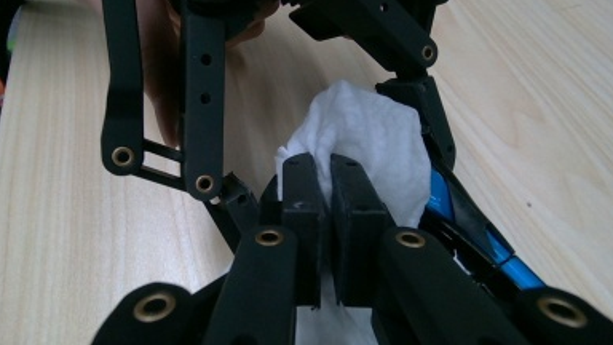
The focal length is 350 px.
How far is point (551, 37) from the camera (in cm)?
19.6
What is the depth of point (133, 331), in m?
0.049
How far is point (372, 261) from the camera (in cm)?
7.2
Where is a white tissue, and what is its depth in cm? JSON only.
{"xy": [358, 126], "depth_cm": 9.6}
